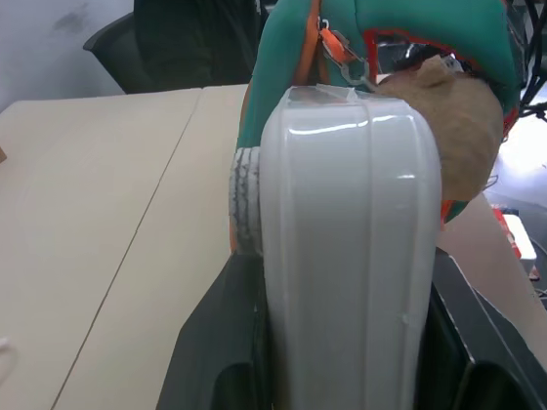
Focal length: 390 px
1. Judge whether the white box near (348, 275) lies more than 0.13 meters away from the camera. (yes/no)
No.
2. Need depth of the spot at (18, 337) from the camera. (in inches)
14.0 inches.
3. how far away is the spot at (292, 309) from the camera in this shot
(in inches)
2.4 inches.
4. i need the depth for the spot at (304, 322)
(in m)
0.060 meters.
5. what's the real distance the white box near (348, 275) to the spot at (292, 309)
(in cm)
1.0 centimeters.
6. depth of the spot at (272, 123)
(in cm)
6.5 centimeters.
